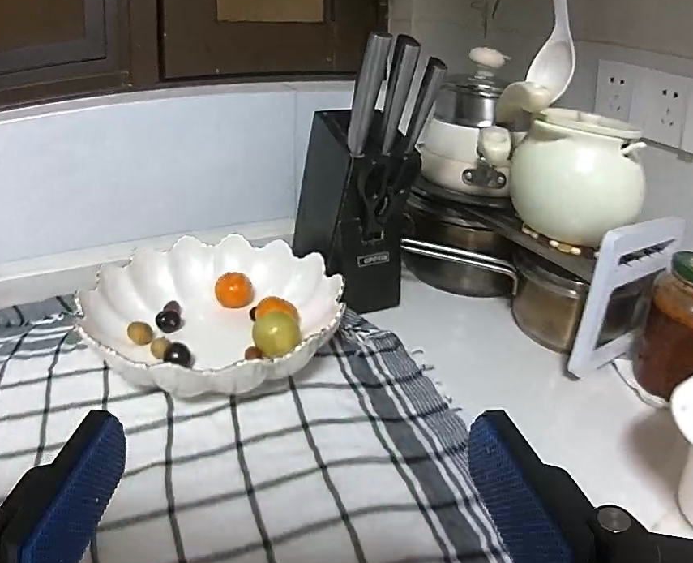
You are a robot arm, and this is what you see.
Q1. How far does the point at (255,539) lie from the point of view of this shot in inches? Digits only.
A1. 12.4

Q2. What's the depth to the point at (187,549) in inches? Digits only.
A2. 11.8

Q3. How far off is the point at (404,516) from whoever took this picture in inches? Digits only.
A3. 13.5

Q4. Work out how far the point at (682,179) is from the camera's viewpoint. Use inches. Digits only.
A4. 19.9

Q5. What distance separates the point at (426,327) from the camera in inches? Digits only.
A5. 23.2

